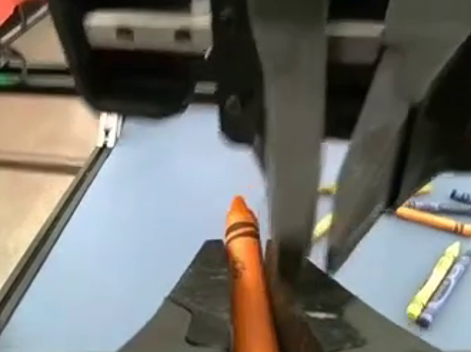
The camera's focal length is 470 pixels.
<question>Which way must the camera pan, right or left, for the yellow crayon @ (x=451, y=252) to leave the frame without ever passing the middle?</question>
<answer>left</answer>
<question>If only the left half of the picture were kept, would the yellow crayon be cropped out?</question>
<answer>yes</answer>
